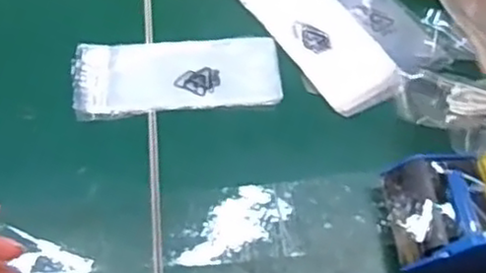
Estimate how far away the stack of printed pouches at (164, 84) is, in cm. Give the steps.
Edge pixels: (72, 84), (279, 71)
Actual span ~ 17.8 cm
Span in the image = sqrt((279 - 72)**2 + (84 - 71)**2) = 207 px
Focal length ~ 680 px
Distance = focal length * actual span / span in the image = 680 * 17.8 / 207 = 58.5 cm
